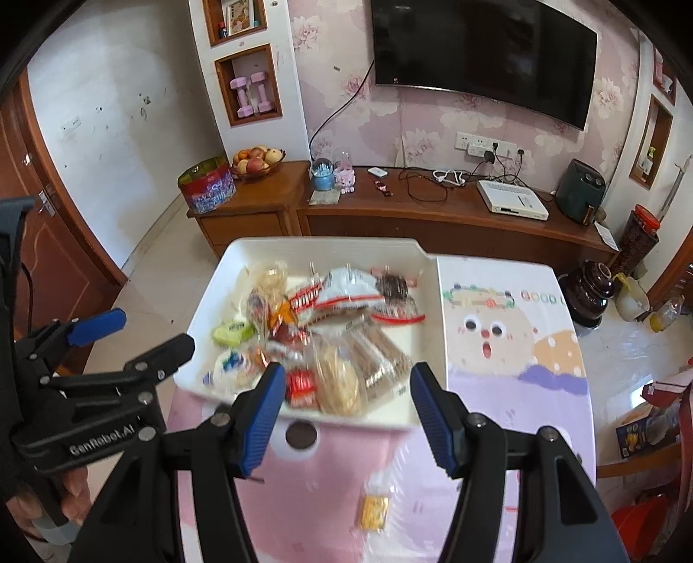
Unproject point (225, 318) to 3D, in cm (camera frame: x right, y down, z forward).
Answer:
(-18.4, 3.1, 37.1)

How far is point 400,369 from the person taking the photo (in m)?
0.292

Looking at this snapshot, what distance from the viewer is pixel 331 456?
0.274 meters

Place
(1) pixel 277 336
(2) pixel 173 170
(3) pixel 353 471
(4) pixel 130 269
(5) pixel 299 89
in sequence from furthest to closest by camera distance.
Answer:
(2) pixel 173 170 → (4) pixel 130 269 → (5) pixel 299 89 → (1) pixel 277 336 → (3) pixel 353 471

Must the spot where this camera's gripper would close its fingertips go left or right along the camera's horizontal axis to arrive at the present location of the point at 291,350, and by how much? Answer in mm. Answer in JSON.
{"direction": "left", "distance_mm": 71}

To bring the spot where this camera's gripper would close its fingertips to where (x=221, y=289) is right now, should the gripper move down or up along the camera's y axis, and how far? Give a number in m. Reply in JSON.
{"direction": "up", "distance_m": 0.049}

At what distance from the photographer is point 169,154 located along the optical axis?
165.8cm

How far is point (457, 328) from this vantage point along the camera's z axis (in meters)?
0.360

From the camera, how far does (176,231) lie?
170.8 cm

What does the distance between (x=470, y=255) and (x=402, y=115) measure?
0.736 metres

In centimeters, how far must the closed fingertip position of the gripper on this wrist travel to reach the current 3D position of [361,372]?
16.9

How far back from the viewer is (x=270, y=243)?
383mm

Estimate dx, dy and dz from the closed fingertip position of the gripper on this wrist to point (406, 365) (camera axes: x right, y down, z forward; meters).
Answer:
(0.067, 0.041, 0.167)

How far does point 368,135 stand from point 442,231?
1.940 ft

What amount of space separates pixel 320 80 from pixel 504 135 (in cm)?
90.9

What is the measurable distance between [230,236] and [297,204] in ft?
1.102

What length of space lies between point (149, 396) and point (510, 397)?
37.8 cm

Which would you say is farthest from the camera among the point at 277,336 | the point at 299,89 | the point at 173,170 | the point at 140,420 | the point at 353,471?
the point at 173,170

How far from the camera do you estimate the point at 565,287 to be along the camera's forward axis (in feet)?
3.297

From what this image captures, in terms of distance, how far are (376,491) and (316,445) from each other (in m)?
0.092

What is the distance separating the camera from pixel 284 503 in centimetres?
23.9

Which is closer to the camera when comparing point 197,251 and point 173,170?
point 197,251

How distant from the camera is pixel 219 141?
2254mm

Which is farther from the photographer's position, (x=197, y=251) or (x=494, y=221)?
(x=197, y=251)

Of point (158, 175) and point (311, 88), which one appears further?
point (158, 175)

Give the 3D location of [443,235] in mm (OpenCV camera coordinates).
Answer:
(417, -272, 1075)

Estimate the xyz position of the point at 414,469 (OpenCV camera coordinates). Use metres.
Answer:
(0.078, 0.199, 0.255)
